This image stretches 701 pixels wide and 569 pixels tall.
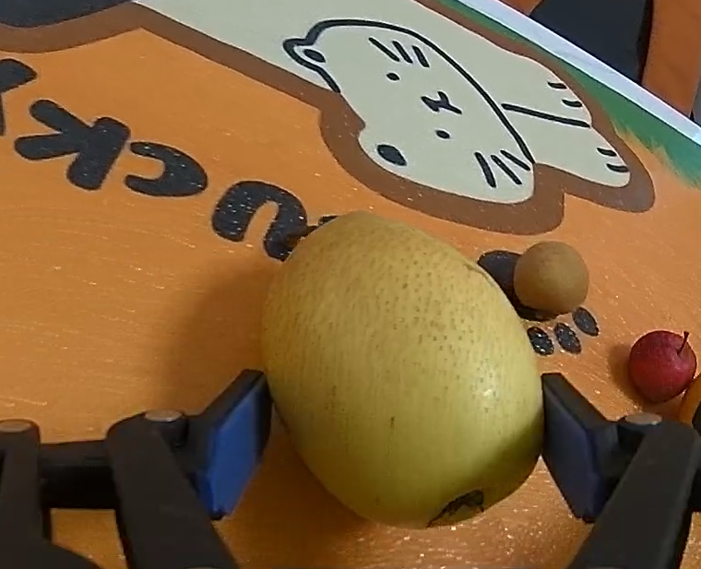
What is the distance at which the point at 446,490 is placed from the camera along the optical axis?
0.407ft

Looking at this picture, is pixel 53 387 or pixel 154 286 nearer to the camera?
pixel 53 387

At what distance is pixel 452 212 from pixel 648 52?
0.448 m

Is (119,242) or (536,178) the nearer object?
(119,242)

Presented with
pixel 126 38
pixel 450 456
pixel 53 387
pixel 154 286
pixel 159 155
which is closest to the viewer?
pixel 450 456

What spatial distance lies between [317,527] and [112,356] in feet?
0.222

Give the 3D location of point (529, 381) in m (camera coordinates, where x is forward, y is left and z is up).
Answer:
(0.132, -0.035, -0.020)

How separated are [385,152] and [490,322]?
5.70 inches

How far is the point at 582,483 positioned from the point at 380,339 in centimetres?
4.5

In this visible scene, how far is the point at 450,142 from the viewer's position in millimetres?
286

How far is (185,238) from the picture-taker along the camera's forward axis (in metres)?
0.202

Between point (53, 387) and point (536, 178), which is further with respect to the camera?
point (536, 178)

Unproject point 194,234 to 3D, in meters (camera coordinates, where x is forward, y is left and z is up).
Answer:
(0.205, 0.048, 0.015)

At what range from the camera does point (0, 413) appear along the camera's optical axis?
14.9cm

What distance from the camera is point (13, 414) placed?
5.93 inches

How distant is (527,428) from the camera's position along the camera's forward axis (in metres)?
0.129

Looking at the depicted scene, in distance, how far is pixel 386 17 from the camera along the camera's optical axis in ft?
1.089

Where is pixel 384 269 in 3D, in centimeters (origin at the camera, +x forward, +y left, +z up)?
(13.7, -0.7, 0.3)

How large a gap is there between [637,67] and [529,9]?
120 millimetres

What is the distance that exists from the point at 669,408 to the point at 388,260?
0.156m

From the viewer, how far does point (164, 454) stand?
93mm

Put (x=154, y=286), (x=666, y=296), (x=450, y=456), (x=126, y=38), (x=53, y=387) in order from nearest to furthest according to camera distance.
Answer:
(x=450, y=456)
(x=53, y=387)
(x=154, y=286)
(x=126, y=38)
(x=666, y=296)

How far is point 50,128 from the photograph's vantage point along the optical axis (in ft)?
0.674
